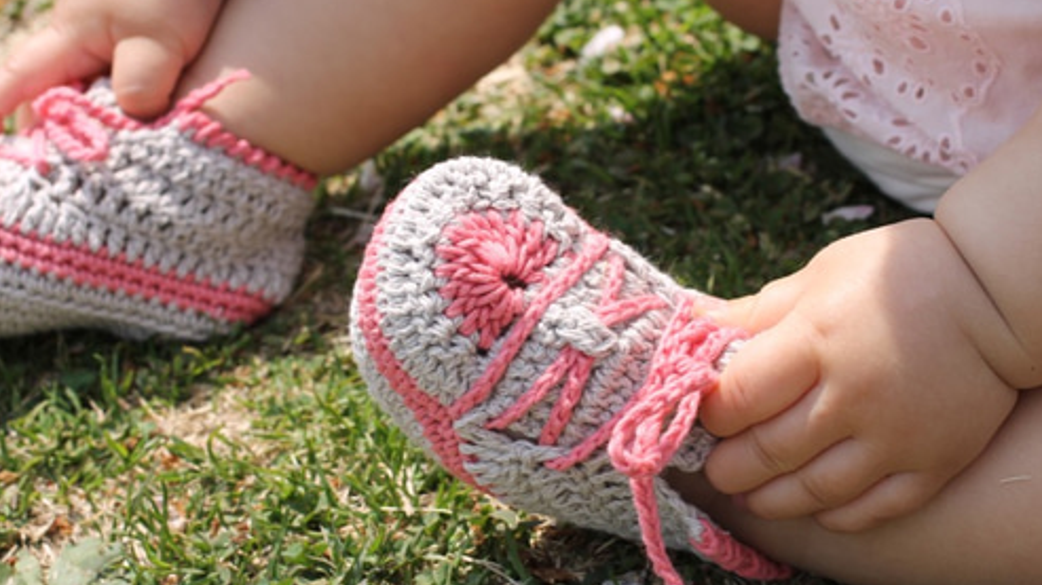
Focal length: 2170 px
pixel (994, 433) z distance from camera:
440 mm
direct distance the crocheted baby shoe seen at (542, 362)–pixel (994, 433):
93 mm
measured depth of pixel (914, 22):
479 mm
